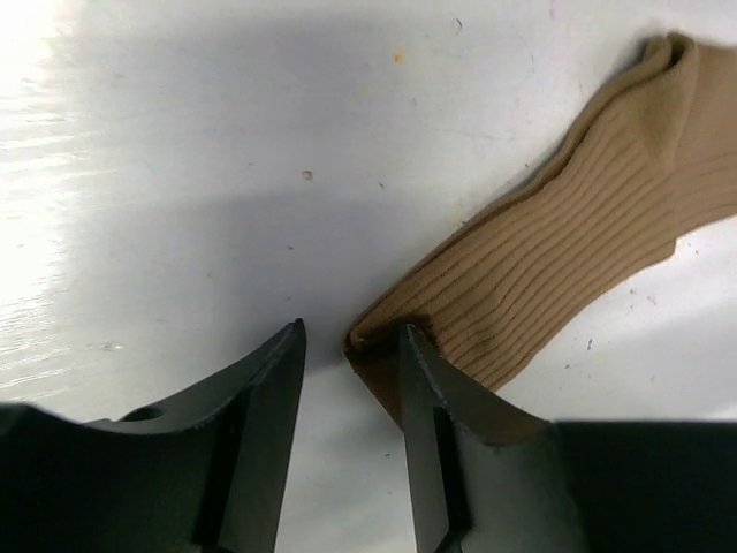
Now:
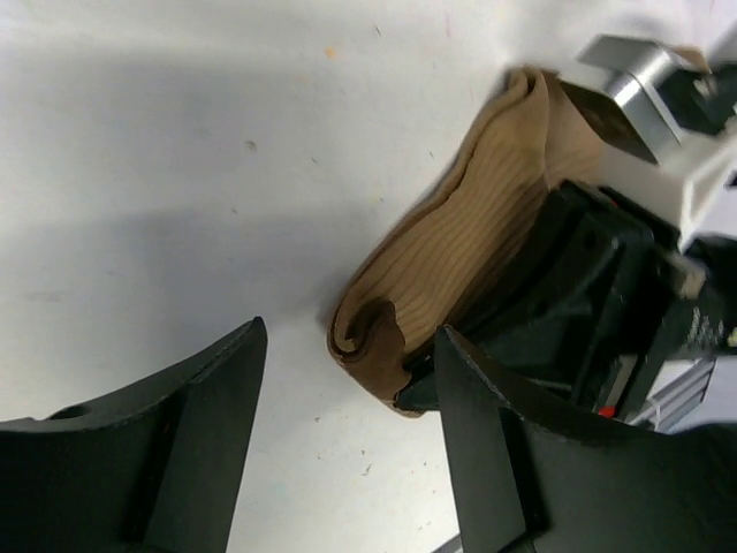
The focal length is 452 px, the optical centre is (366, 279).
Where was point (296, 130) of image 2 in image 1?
[359, 153]
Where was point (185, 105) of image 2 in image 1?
[230, 138]
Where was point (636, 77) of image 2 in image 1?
out of view
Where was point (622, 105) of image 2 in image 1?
out of view
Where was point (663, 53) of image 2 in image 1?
out of view
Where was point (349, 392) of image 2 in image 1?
hidden
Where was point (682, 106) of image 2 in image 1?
moved
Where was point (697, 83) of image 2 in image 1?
out of view
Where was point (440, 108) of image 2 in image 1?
[538, 108]
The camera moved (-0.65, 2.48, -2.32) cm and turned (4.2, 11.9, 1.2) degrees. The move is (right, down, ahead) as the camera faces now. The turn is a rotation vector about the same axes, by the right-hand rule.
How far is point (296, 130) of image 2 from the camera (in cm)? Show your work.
Match in image 1: (359, 153)
Lens distortion: small
Without the rotation = (359, 153) rotated by (-4.2, -11.9, -1.2) degrees = (262, 187)
Disparity in y = 187 - 130 = 57 px
Pixels from centre = 187 - 279 = -92 px
Depth = (focal length × move down - pixels from centre × move ahead) / disparity = (452 × 2.48 - (-92) × (-2.32)) / 57 = (1120.96 - 213.44) / 57 = 907.52 / 57 = 15.9 cm
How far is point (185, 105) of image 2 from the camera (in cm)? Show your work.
Match in image 1: (230, 138)
Lens distortion: small
Without the rotation = (230, 138) rotated by (-4.2, -11.9, -1.2) degrees = (120, 167)
Disparity in x = 120 - 185 = -65 px
Pixels from centre = 120 - 366 = -246 px
Depth = (focal length × move right - pixels from centre × move ahead) / disparity = (452 × (-0.65) - (-246) × (-2.32)) / (-65) = (-293.8 - 570.72) / (-65) = -864.52 / (-65) = 13.3 cm
